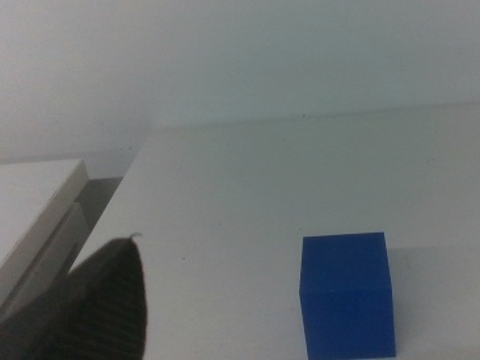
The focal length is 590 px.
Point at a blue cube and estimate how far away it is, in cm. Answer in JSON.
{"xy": [345, 270], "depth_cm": 32.2}
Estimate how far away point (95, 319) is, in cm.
9.4
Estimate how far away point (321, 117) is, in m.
0.632
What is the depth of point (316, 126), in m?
0.614
